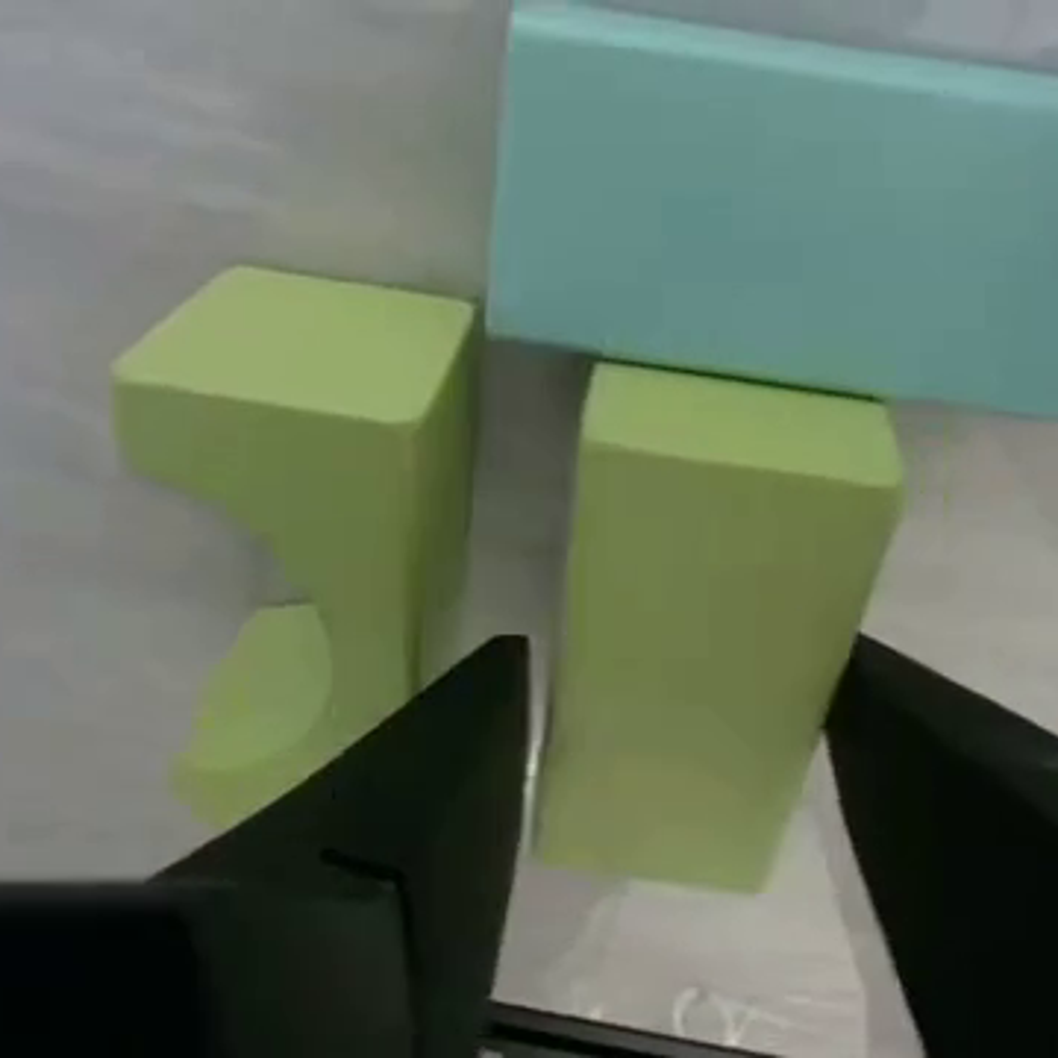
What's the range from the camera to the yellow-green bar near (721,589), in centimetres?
9.1 centimetres
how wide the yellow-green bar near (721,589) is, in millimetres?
28 millimetres
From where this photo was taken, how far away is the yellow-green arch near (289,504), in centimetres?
8.8 centimetres
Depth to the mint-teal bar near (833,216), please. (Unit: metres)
0.084 metres
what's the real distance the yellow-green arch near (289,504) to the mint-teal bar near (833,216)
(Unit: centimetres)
5.5 centimetres
